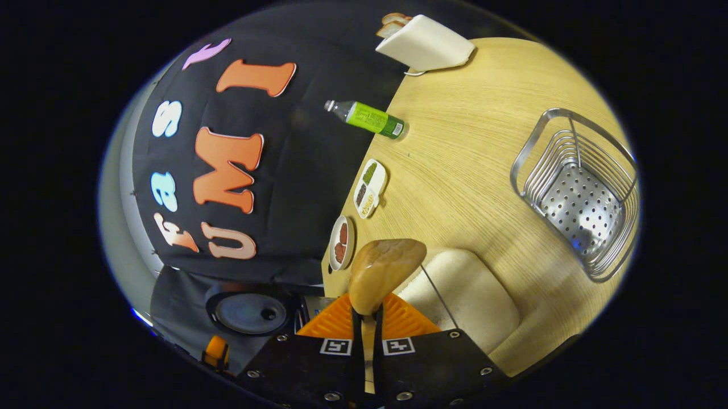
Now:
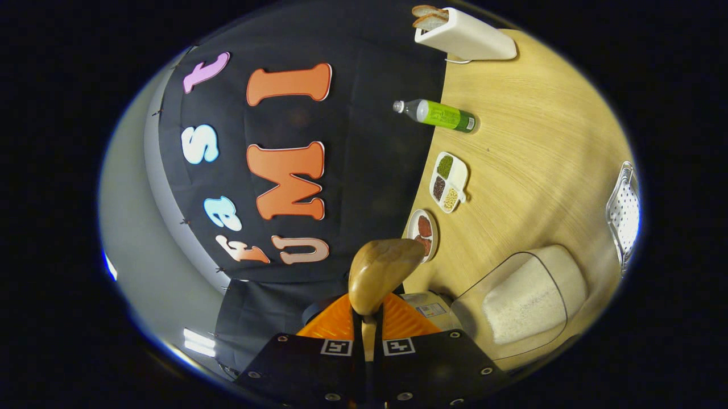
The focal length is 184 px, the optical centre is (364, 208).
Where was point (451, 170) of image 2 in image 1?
[373, 176]
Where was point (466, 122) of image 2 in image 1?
[393, 127]
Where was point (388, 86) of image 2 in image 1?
[338, 92]
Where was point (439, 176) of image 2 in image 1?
[363, 183]
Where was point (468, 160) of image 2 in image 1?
[389, 166]
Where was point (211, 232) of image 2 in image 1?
[151, 208]
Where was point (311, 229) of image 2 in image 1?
[240, 222]
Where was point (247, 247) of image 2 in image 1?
[179, 231]
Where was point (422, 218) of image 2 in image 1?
[344, 225]
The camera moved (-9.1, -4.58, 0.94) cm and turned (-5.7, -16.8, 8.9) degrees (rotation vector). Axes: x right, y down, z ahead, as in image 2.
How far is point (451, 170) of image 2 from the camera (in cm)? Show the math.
Same point in image 1: (373, 176)
Lens distortion: too large to triangulate
Estimated depth ≈ 46.0 cm
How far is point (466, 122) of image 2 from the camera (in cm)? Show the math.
Same point in image 1: (393, 127)
Lens distortion: too large to triangulate
Estimated depth ≈ 31.8 cm
